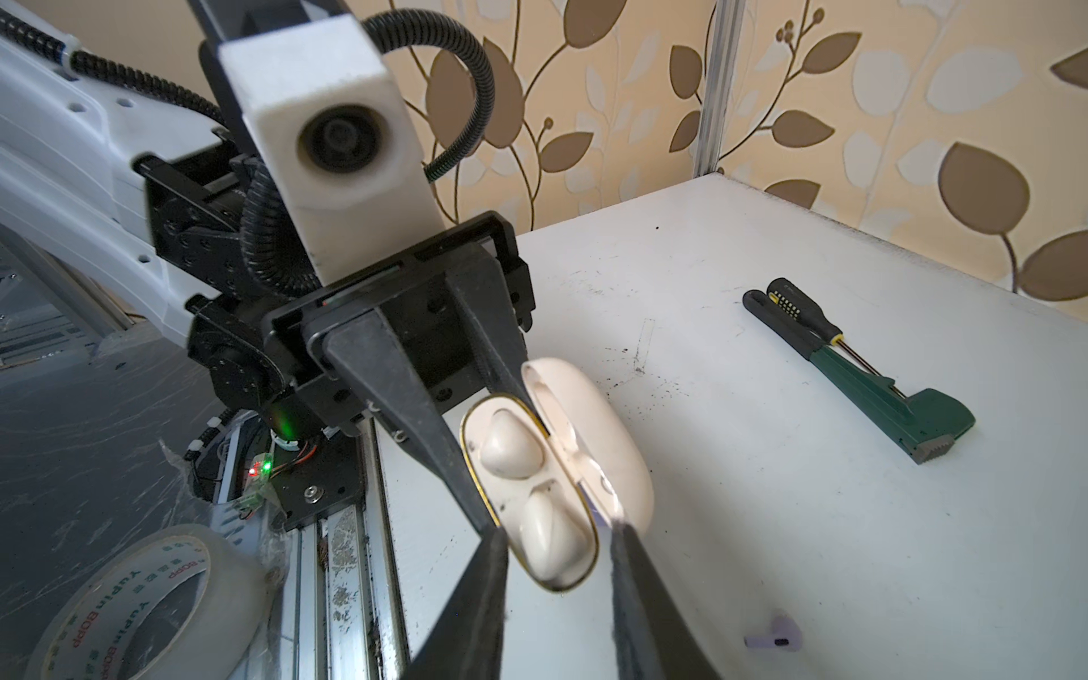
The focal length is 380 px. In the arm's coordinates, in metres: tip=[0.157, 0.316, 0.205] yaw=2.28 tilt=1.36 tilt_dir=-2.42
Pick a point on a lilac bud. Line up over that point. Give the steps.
Lilac bud: pixel (773, 638)
Going straight down, the gripper lands at: (555, 549)
Error right in the image ≈ 0.118 m
Error up in the image ≈ 0.030 m, after correcting for the viewing angle (in raw pixels, the point is below the landing spot)
Image right, in the arm's axes = (cos(yaw), sin(yaw)) = (cos(2.28), sin(2.28)) = (-0.651, 0.759)
Image up, in the arm's axes = (-sin(yaw), cos(yaw)) = (-0.759, -0.651)
Move = error right × image right + error up × image up = 0.118 × (-0.651, 0.759) + 0.030 × (-0.759, -0.651) = (-0.100, 0.070) m
Target = tip + move = (0.157, 0.316) + (-0.100, 0.070) = (0.057, 0.386) m
Distance to move = √((-0.100)² + 0.070²) = 0.122 m
Lined up before the move (within 0.02 m)? 0.122 ≥ 0.02, so no
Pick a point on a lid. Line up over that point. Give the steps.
Lid: pixel (599, 423)
Going straight down, the gripper lands at: (555, 549)
Error right in the image ≈ 0.014 m
Error up in the image ≈ 0.027 m
Image right, in the arm's axes = (cos(yaw), sin(yaw)) = (cos(2.28), sin(2.28)) = (-0.651, 0.759)
Image up, in the arm's axes = (-sin(yaw), cos(yaw)) = (-0.759, -0.651)
Move = error right × image right + error up × image up = 0.014 × (-0.651, 0.759) + 0.027 × (-0.759, -0.651) = (-0.030, -0.007) m
Target = tip + move = (0.157, 0.316) + (-0.030, -0.007) = (0.127, 0.309) m
Distance to move = √((-0.030)² + (-0.007)²) = 0.031 m
Lined up before the move (within 0.02 m)? 0.031 ≥ 0.02, so no
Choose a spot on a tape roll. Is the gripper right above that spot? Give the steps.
Tape roll: pixel (135, 607)
Going straight down, the gripper lands at: (555, 549)
Error right in the image ≈ -0.304 m
Error up in the image ≈ 0.049 m, after correcting for the viewing angle (in raw pixels, the point is below the landing spot)
Image right, in the arm's axes = (cos(yaw), sin(yaw)) = (cos(2.28), sin(2.28)) = (-0.651, 0.759)
Image up, in the arm's axes = (-sin(yaw), cos(yaw)) = (-0.759, -0.651)
Move = error right × image right + error up × image up = -0.304 × (-0.651, 0.759) + 0.049 × (-0.759, -0.651) = (0.161, -0.263) m
Target = tip + move = (0.157, 0.316) + (0.161, -0.263) = (0.318, 0.053) m
Distance to move = √(0.161² + (-0.263)²) = 0.308 m
Lined up (within 0.02 m)? 0.308 ≥ 0.02, so no
